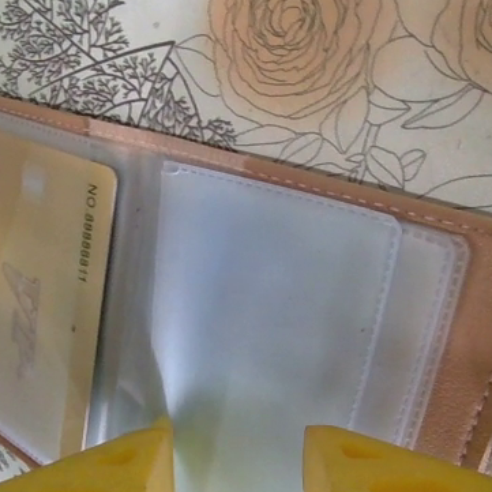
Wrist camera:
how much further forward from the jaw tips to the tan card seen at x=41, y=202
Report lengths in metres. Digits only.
0.064
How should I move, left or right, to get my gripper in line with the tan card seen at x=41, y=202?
left
